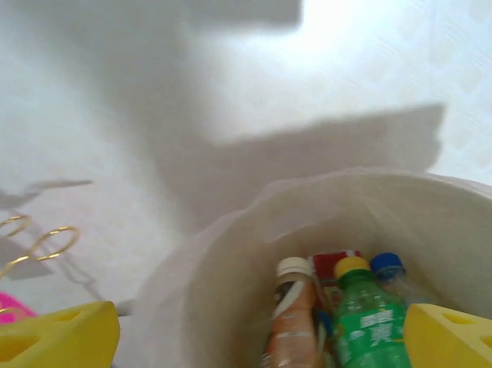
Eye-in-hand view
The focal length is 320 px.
Input: Suppose two copies of the blue cap at <388, 265> slid sideways at the same speed in opposite directions. Which way, right or left, is the one that exits the photo last going?
Output: Left
Input: If the gripper and the blue cap at <388, 265> were listed in the camera's left-to-right order, would the blue cap at <388, 265> come last?
Output: Yes
